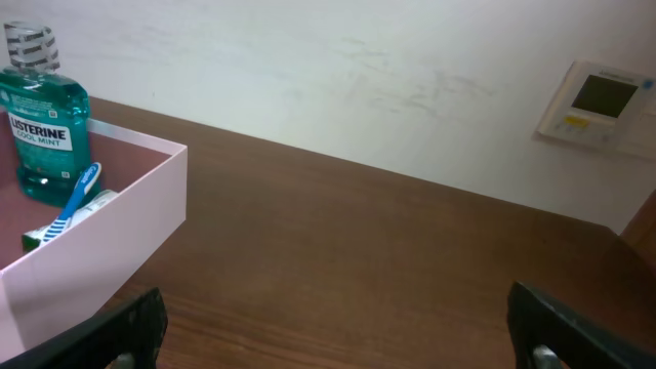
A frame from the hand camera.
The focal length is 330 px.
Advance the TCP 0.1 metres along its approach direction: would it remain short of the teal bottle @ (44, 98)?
yes

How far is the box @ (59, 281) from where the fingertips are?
about 0.213 metres

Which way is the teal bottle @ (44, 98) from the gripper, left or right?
left

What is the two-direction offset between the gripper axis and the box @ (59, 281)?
left: 0.174 metres, down: 0.076 metres

